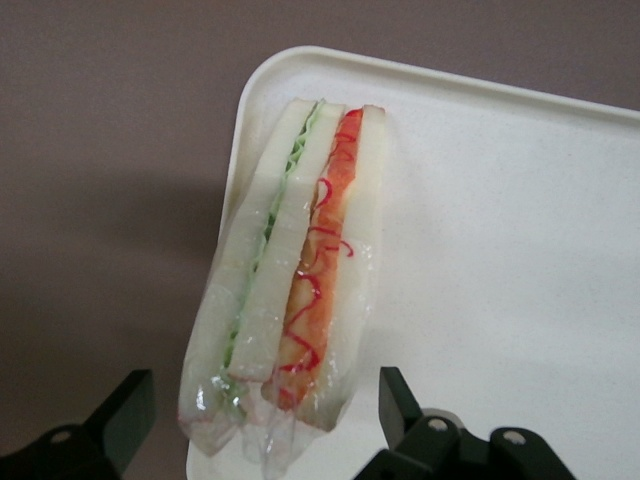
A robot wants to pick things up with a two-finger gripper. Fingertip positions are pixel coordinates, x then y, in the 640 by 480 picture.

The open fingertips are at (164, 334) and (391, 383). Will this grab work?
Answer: Yes

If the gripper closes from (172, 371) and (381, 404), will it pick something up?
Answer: Yes

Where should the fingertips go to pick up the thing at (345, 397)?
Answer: [[165, 306], [393, 298]]

